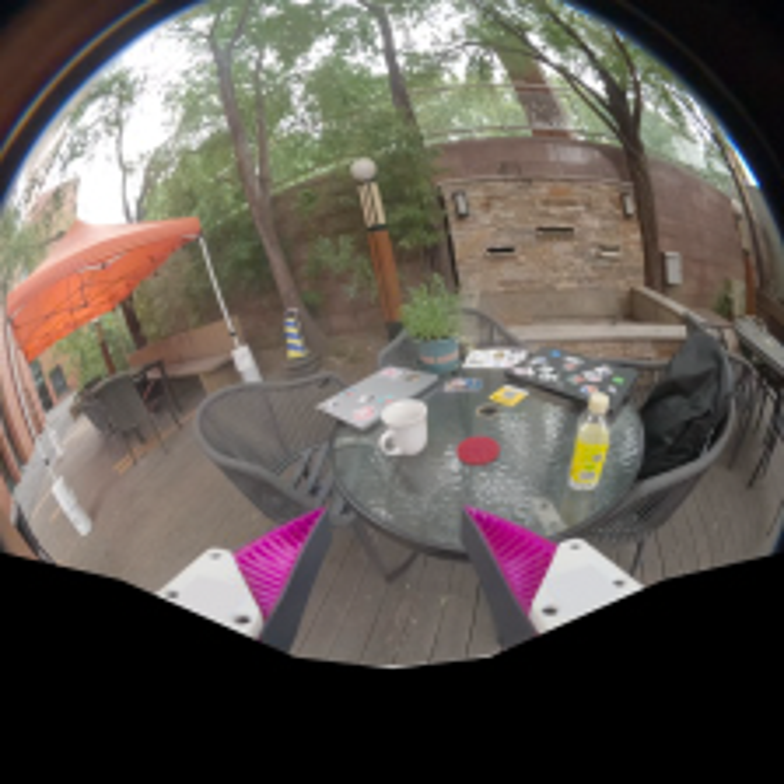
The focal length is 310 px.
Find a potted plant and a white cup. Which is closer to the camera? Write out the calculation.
Potted plant: pixel (432, 313), depth ≈ 90.6 cm
White cup: pixel (407, 439), depth ≈ 61.4 cm
Compare the depths: 61.4 < 90.6
Answer: white cup
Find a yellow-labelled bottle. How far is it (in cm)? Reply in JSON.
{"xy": [593, 442], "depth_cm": 41.6}
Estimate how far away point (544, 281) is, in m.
3.050
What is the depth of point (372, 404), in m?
0.841
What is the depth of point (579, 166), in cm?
224.3
